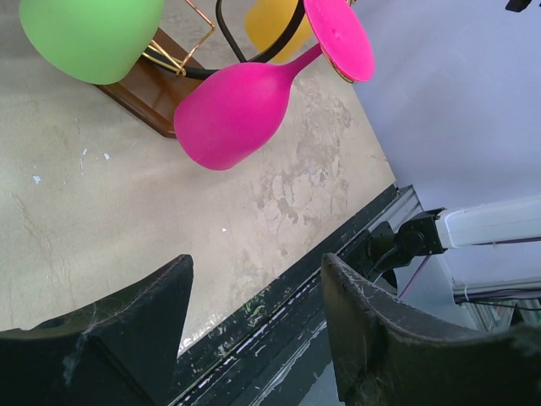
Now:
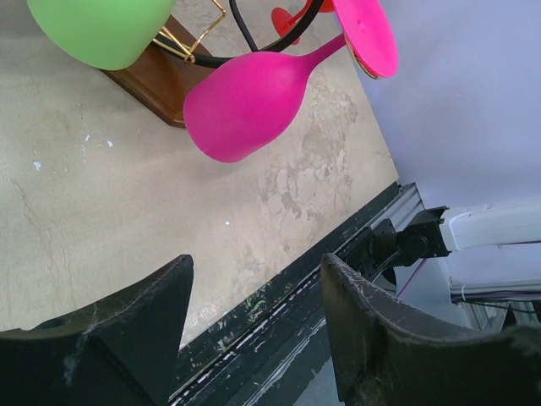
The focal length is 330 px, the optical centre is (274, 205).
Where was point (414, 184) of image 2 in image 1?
[411, 187]
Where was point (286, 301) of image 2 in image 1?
[286, 305]
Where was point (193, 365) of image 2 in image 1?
[194, 371]
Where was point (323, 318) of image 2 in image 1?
[323, 321]
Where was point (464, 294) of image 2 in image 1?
[467, 294]
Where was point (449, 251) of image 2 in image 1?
[444, 248]
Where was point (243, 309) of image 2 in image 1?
[243, 314]
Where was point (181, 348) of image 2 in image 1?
[181, 351]
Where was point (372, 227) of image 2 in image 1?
[370, 230]
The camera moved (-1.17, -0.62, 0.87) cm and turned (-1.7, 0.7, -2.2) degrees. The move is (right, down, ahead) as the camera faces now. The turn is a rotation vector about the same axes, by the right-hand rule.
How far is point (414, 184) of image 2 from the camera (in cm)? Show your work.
Same point in image 1: (411, 187)
Lens distortion: small
Corrected for the turn = (411, 187) rotated by (1.7, -0.7, 2.2) degrees = (407, 182)
Shift in x = 407 - 414 = -7 px, too small to triangulate
Depth ≈ 83.7 cm
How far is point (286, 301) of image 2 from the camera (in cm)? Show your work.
Same point in image 1: (286, 305)
Lens distortion: small
Corrected for the turn = (286, 305) rotated by (1.7, -0.7, 2.2) degrees = (278, 295)
Shift in x = 278 - 286 = -8 px, too small to triangulate
Depth ≈ 46.4 cm
